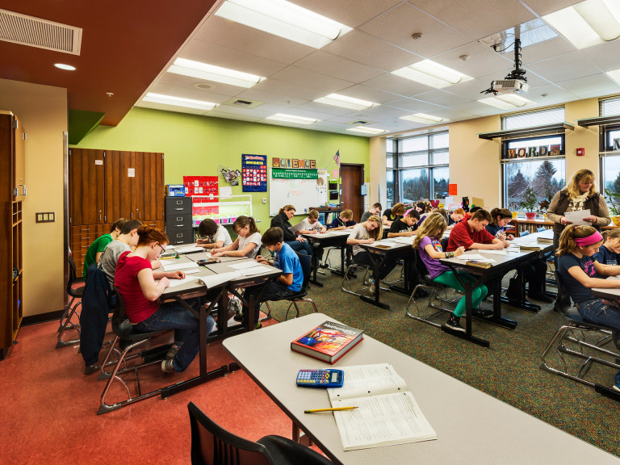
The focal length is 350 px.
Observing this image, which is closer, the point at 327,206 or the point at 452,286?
the point at 452,286

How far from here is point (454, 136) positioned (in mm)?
8328

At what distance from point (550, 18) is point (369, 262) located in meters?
3.30

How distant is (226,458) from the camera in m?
0.84

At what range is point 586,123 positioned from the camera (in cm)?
576

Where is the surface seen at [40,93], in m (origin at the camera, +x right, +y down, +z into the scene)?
(-2.92, -1.52, 4.00)

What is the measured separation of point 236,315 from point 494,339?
2549mm

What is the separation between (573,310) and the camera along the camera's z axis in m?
2.63

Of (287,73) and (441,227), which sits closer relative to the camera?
(441,227)

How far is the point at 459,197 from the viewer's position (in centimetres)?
844

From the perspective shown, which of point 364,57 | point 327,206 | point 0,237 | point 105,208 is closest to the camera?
point 0,237

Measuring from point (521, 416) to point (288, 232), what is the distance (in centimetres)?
440

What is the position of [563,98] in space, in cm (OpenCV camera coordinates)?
(467, -245, 618)

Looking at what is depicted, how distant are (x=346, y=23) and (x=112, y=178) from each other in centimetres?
463

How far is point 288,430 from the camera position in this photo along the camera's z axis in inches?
83.7

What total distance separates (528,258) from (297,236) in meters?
3.03

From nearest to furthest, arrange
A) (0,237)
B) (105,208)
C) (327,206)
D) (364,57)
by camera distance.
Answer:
(0,237) → (364,57) → (105,208) → (327,206)

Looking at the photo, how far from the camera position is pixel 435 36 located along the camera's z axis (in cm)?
372

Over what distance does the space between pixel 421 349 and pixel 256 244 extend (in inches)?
77.9

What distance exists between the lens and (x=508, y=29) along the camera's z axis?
11.6 feet

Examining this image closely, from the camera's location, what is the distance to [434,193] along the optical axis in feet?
30.6

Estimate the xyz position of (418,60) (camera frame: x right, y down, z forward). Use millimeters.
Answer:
(1395, -2190, 4408)

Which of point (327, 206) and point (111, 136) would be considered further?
point (327, 206)
